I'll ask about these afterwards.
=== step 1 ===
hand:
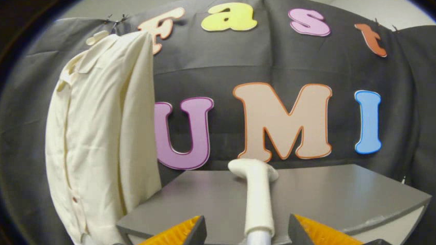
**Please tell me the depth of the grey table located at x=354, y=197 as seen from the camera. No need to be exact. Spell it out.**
twenty centimetres

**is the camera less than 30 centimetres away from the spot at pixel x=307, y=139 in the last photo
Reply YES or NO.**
NO

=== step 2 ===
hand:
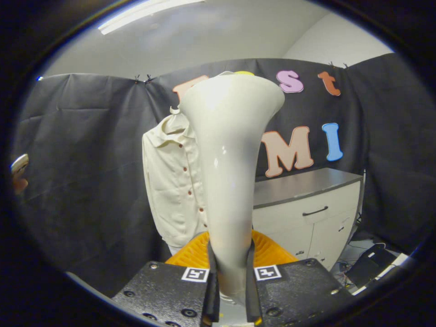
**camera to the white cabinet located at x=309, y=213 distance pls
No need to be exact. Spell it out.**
forty-five centimetres

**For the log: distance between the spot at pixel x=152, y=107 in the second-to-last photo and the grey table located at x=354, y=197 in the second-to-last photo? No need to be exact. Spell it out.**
forty-three centimetres

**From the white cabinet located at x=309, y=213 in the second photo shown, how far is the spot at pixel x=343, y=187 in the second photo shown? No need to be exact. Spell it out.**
nineteen centimetres

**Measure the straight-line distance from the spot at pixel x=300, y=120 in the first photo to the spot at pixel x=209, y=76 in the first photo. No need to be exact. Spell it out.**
thirty-seven centimetres

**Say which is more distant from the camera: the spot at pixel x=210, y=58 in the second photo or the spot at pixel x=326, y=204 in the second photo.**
the spot at pixel x=210, y=58 in the second photo

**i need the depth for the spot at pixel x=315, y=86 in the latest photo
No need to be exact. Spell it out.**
seventy-seven centimetres

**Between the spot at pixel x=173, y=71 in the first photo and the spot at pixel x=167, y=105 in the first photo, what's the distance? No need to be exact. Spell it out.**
fifteen centimetres

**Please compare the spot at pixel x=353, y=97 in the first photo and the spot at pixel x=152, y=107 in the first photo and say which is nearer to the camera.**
the spot at pixel x=152, y=107 in the first photo

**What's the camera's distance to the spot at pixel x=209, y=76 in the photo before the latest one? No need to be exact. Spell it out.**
fifty-nine centimetres

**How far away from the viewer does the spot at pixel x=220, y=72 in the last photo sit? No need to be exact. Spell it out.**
eighty-four centimetres

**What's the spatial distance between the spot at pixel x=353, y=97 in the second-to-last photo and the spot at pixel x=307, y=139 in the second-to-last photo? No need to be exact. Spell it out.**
twenty-nine centimetres

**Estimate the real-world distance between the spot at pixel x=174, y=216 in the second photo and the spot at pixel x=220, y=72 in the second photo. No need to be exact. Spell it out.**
one hundred two centimetres

